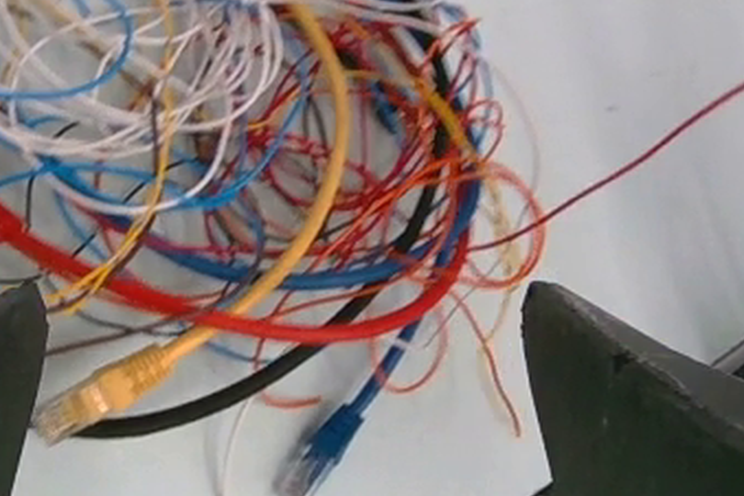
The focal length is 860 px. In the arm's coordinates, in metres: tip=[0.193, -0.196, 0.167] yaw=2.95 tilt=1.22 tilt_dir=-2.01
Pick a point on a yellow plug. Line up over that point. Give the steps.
Yellow plug: pixel (91, 396)
Spot straight below the gripper: (11, 363)
Offset right in the image ≈ 0.018 m
Offset up in the image ≈ -0.011 m
Image right, in the arm's axes = (cos(yaw), sin(yaw)) = (cos(2.95), sin(2.95)) = (-0.982, 0.190)
Image up, in the arm's axes = (-sin(yaw), cos(yaw)) = (-0.190, -0.982)
Move = offset right × image right + offset up × image up = 0.018 × (-0.982, 0.190) + (-0.011) × (-0.190, -0.982) = (-0.016, 0.014) m
New position = tip + move = (0.193, -0.196) + (-0.016, 0.014) = (0.177, -0.182) m
Length of the move = √((-0.016)² + 0.014²) = 0.021 m
Lined up to begin with (within 0.02 m)? 0.021 ≥ 0.02, so no
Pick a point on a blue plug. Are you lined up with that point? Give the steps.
Blue plug: pixel (328, 451)
Spot straight below the gripper: (11, 363)
Offset right in the image ≈ 0.122 m
Offset up in the image ≈ -0.029 m
Image right, in the arm's axes = (cos(yaw), sin(yaw)) = (cos(2.95), sin(2.95)) = (-0.982, 0.190)
Image up, in the arm's axes = (-sin(yaw), cos(yaw)) = (-0.190, -0.982)
Move = offset right × image right + offset up × image up = 0.122 × (-0.982, 0.190) + (-0.029) × (-0.190, -0.982) = (-0.114, 0.052) m
New position = tip + move = (0.193, -0.196) + (-0.114, 0.052) = (0.079, -0.144) m
Length of the move = √((-0.114)² + 0.052²) = 0.125 m
Lined up (within 0.02 m)? 0.125 ≥ 0.02, so no
